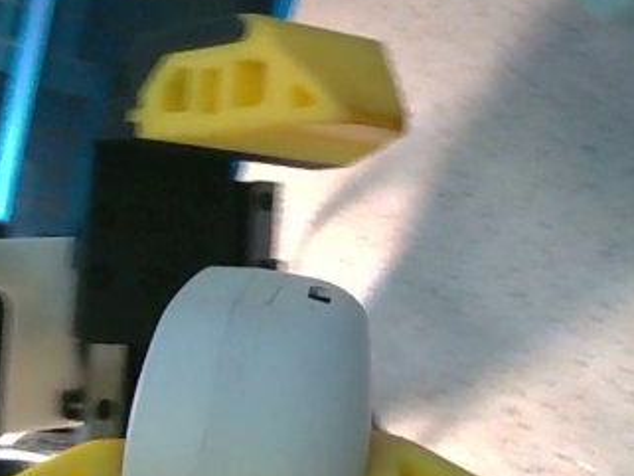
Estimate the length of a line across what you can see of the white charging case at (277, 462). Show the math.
Physical span ~ 2.5 cm
Edges: (125, 441), (364, 474)
Span in the image = sqrt((364 - 125)**2 + (474 - 441)**2) = 241 px
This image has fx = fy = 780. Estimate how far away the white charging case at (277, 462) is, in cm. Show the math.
Depth = focal length * physical span / span in the image = 780 * 2.5 / 241 = 8.1 cm
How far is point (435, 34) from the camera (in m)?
0.470
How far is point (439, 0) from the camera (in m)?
0.472
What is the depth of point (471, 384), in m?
0.386
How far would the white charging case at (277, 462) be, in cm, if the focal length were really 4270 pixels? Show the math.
Depth = focal length * physical span / span in the image = 4270 * 2.5 / 241 = 44.3 cm
